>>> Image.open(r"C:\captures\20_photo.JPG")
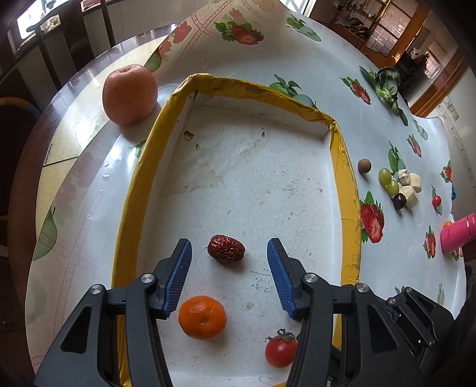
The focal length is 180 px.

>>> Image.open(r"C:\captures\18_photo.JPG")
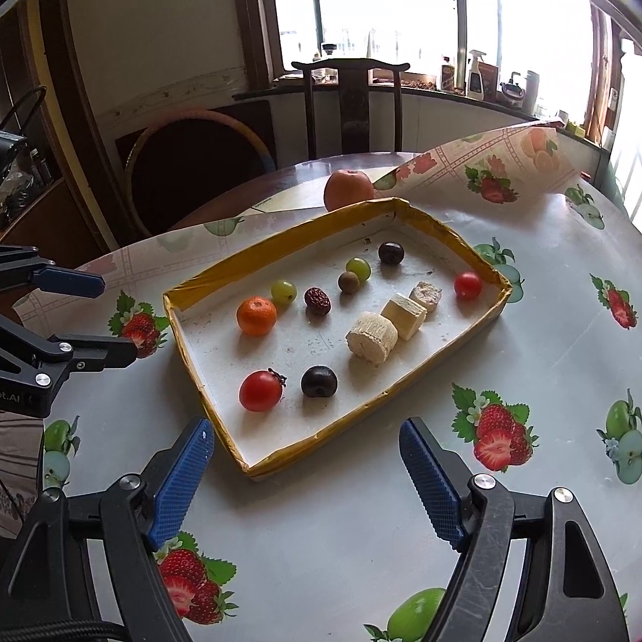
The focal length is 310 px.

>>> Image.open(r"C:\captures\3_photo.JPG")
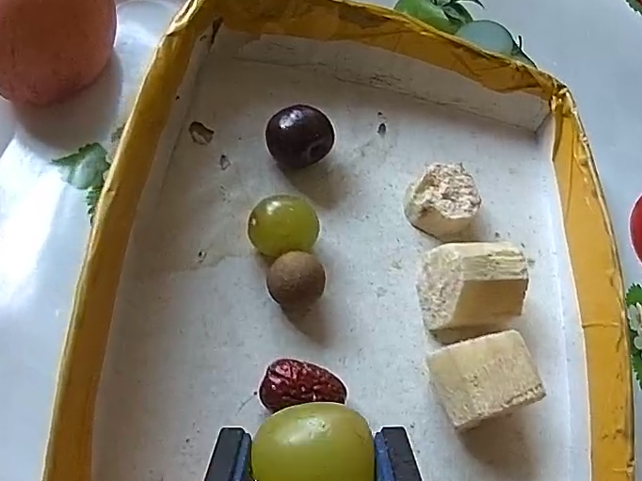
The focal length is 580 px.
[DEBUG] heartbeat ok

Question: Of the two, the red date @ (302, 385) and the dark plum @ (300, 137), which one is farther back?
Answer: dark plum

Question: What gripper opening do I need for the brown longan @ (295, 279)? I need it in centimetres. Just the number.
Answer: 2.1

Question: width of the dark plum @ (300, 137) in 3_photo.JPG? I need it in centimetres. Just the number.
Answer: 2.8

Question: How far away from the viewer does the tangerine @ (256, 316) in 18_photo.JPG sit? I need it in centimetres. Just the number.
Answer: 25.9

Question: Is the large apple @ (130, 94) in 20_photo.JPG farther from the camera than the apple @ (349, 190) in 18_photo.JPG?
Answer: No.

